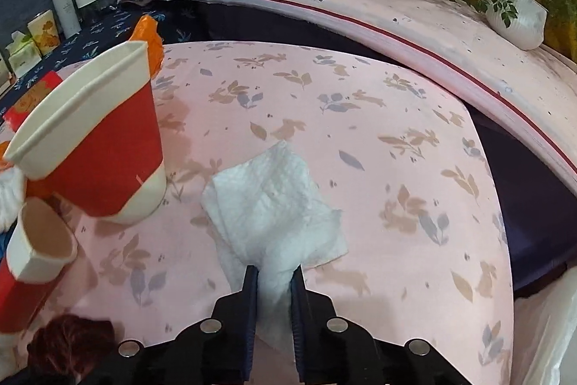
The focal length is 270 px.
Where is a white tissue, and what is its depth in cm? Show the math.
Position in the image: (269, 214)
Edges: (226, 278), (340, 220)
Size in the image = √((340 - 226)² + (278 - 220)²) = 128 px
Real size ≈ 6.2 cm
Depth = focal length · real size / size in the image = 270 · 6.2 / 128 = 13.1 cm
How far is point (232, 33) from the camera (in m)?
0.564
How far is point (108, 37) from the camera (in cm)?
43.3
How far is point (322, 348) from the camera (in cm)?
7.2
